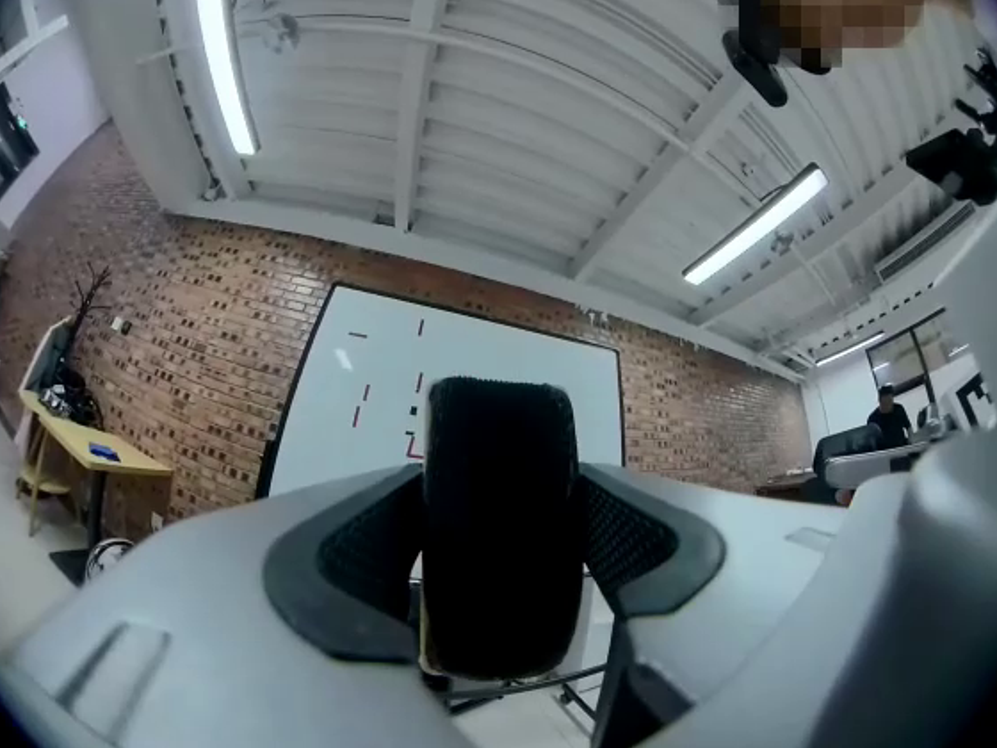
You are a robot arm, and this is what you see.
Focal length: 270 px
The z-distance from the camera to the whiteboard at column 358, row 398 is 76.3 cm.
